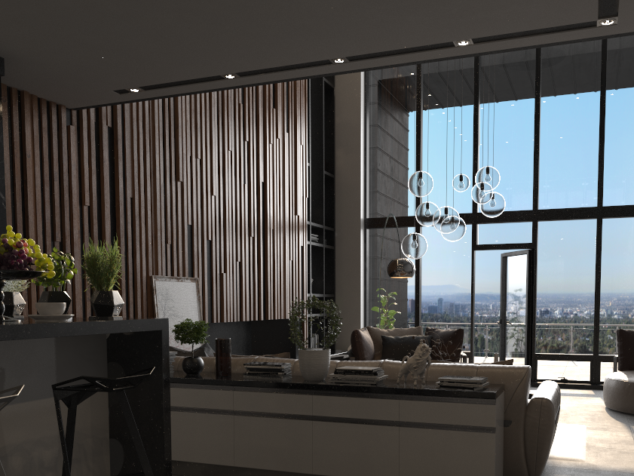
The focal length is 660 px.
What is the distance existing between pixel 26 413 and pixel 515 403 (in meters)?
2.83

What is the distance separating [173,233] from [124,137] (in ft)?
3.17

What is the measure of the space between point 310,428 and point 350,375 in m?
0.43

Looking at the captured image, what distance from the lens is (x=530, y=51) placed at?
32.4 ft

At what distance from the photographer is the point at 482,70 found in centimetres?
1010

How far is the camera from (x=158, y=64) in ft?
13.9

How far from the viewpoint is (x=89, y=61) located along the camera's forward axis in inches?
165

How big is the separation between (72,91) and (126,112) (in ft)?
3.23

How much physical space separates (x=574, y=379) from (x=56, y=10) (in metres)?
8.11

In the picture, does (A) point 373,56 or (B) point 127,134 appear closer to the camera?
(A) point 373,56

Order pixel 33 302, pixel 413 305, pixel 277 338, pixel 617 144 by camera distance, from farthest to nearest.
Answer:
pixel 413 305
pixel 617 144
pixel 277 338
pixel 33 302

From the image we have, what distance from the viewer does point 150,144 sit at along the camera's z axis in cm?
603

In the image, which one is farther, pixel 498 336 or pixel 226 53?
pixel 498 336

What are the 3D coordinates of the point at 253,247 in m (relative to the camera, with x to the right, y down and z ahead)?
(-0.72, 0.12, 7.66)

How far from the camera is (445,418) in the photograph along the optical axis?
377 centimetres

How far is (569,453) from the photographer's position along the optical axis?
4.97m

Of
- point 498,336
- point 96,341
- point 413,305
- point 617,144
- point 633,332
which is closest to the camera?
point 96,341

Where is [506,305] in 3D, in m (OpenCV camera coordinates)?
(2.95, 1.03, 10.19)

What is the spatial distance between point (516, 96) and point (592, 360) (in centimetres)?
392

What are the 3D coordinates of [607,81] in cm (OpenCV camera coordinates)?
(398, -212, 942)

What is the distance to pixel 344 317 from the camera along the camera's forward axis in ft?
33.8

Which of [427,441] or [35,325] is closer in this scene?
[35,325]

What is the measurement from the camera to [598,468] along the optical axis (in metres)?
4.57
